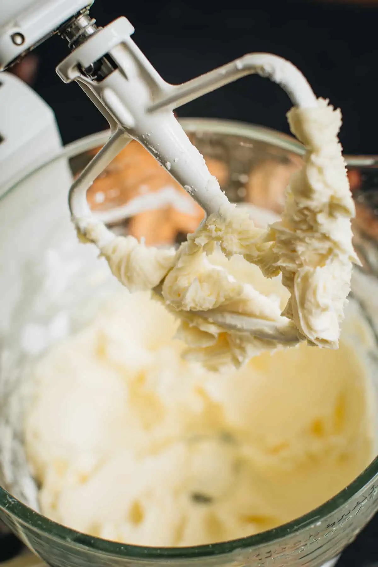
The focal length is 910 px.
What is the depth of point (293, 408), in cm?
64.2
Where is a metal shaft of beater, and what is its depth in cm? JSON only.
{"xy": [78, 29], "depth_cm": 42.9}
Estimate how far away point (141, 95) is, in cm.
44.2
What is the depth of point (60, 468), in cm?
62.9
